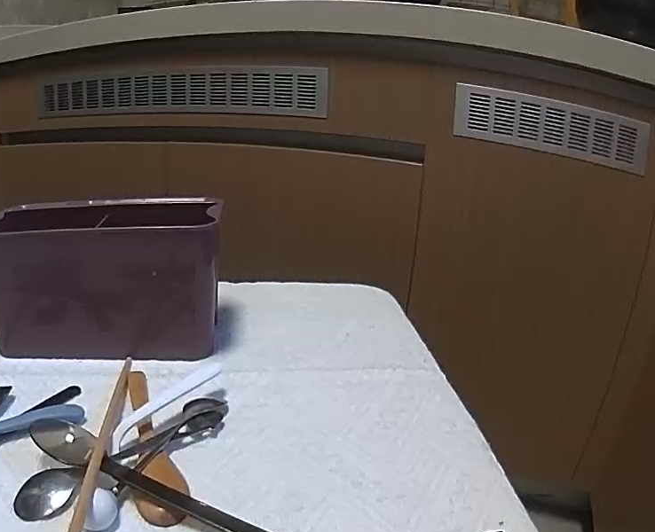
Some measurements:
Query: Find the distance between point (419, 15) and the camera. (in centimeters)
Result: Around 72.4cm.
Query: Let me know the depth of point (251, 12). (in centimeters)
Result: 78.7cm.
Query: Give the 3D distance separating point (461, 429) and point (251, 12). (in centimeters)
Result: 69.8cm or so.
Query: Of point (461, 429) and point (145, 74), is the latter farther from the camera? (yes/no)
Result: yes
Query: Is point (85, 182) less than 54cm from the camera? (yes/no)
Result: no
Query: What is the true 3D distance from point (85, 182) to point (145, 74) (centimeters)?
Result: Estimated: 25.8cm.
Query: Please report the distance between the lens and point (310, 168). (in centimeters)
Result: Roughly 86.8cm from the viewpoint.
